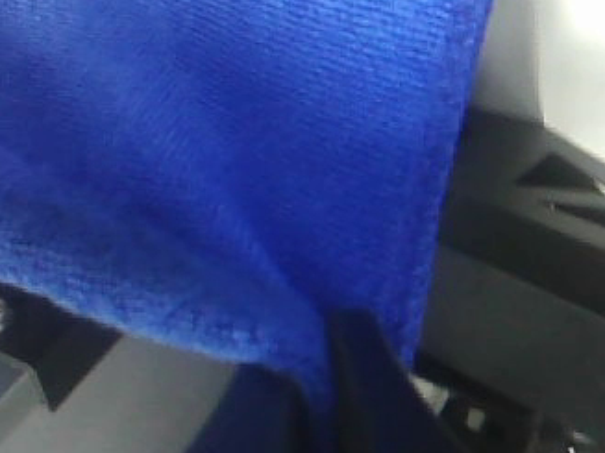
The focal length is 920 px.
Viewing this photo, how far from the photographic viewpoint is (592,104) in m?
0.396

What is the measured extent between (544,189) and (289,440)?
264 mm

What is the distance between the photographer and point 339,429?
0.319 ft

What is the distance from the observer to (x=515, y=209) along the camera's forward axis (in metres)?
0.312

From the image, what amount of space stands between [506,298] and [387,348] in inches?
7.82

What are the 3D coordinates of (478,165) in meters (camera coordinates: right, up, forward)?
(0.068, 0.024, 0.357)

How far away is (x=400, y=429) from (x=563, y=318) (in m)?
0.205

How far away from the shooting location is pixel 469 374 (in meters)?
0.338

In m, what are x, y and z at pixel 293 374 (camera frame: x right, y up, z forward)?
(-0.001, -0.016, 0.102)

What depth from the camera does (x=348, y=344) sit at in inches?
4.26

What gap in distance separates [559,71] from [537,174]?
2.44 inches

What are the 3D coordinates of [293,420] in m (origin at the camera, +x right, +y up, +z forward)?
(-0.001, -0.019, 0.095)

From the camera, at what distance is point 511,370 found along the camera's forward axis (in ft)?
1.039

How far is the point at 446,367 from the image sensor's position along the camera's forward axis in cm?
34.7

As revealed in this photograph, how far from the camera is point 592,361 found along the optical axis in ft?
0.926

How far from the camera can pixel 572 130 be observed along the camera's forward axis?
410 millimetres
